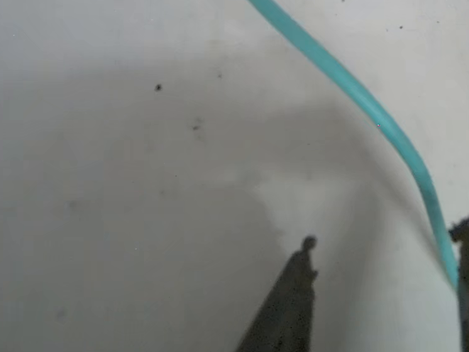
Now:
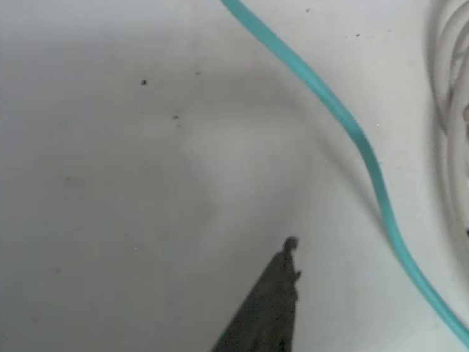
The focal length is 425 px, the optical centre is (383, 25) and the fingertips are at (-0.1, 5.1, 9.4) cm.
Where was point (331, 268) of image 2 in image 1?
[379, 301]
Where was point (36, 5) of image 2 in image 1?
[34, 0]
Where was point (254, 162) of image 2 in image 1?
[286, 177]
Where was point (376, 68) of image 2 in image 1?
[423, 66]
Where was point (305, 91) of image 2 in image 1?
[341, 97]
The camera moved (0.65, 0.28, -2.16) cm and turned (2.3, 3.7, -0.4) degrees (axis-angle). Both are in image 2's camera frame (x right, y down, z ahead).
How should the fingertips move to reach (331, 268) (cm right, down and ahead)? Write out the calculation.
Same point in image 1: (379, 301)
Lens distortion: small
Corrected for the turn = (379, 301) rotated by (-2.3, -3.7, 0.4) degrees = (349, 327)
Shift in y = 327 - 268 = 59 px
Pixels from centre = 327 - 25 = 302 px
Depth = (focal length * move down - pixels from centre * move ahead) / shift = (425 * 0.28 - 302 * (-2.16)) / 59 = (119 - (-652.32)) / 59 = 771.32 / 59 = 13.1 cm
Right of the camera ~ -1.6 cm
Down from the camera ~ 7.0 cm
Offset = (right, down, depth) - fingertips = (-1.6, 7.0, 13.1) - (-0.1, 5.1, 9.4) = (-1.5, 1.9, 3.7) cm
Between the fingers? no
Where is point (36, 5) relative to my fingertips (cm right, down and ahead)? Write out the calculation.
Same point in image 1: (34, 0)
Lens distortion: small
Corrected for the turn = (34, 0) rotated by (-2.3, -3.7, 0.4) degrees = (-14, 13)
Shift in x = -14 - 36 = -50 px
Pixels from centre = -14 - 383 = -397 px
Depth = (focal length * move right - pixels from centre * move ahead) / shift = (425 * 0.65 - (-397) * (-2.16)) / (-50) = (276.25 - 857.52) / (-50) = -581.27 / (-50) = 11.6 cm
Right of the camera = (x - centre x) * depth / focal length = (36 - 383) * 11.6 / 425 = -9.5 cm
Down from the camera = (y - centre y) * depth / focal length = (5 - 25) * 11.6 / 425 = -0.5 cm
Offset = (right, down, depth) - fingertips = (-9.5, -0.5, 11.6) - (-0.1, 5.1, 9.4) = (-9.4, -5.6, 2.2) cm
Between the fingers? no
